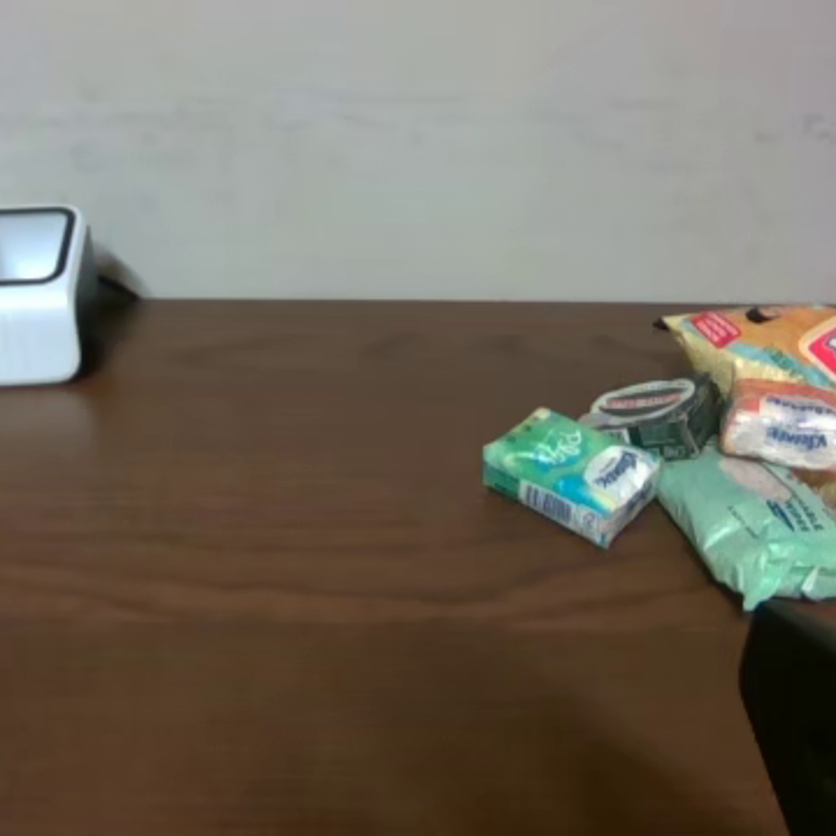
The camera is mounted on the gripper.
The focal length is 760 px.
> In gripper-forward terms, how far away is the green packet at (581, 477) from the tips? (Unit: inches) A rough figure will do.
Around 10 in to go.
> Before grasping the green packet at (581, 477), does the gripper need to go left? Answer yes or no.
No
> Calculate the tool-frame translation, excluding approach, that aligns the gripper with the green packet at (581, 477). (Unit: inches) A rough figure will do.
Move the gripper 5 in to the right and 4 in down.
